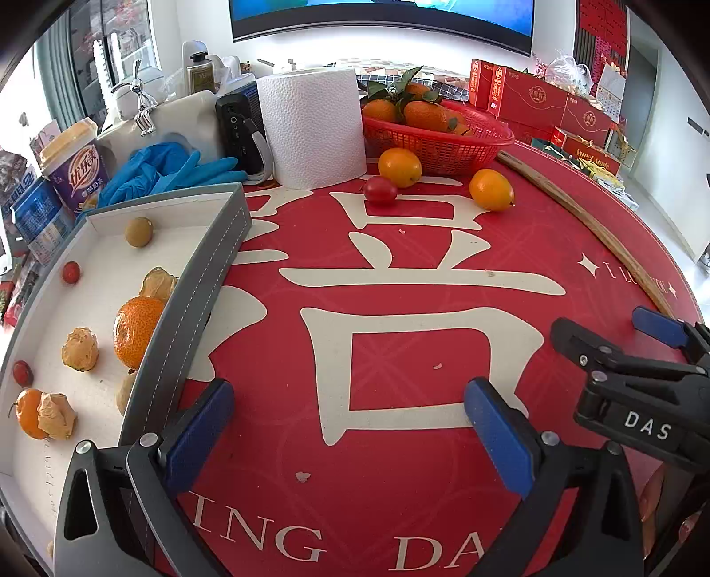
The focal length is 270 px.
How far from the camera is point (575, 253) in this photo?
16.6 centimetres

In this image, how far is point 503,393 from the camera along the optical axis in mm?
109

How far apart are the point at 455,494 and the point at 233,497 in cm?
9.2

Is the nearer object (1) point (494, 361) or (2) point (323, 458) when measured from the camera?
(2) point (323, 458)

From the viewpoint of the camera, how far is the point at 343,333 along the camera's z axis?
0.132 meters

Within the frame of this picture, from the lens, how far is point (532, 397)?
0.347 feet

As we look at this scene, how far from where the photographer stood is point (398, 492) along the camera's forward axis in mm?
88

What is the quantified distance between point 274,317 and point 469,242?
0.134m

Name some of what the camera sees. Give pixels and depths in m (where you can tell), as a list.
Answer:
- milk tea cup (77, 171)
- paper towel roll (310, 129): 0.171 m
- pump bottle (199, 73)

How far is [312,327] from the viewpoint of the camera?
134 millimetres

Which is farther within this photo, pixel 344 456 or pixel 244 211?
pixel 244 211

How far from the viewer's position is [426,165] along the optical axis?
0.211 m

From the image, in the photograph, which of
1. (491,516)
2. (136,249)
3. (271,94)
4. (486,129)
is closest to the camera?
(491,516)

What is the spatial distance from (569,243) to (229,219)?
0.264 m

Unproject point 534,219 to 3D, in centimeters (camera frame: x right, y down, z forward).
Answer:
(16.4, -7.4, 19.0)

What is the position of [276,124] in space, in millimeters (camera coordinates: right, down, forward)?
(-54, -135, 169)

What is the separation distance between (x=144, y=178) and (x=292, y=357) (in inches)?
9.11

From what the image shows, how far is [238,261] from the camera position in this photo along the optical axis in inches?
6.47
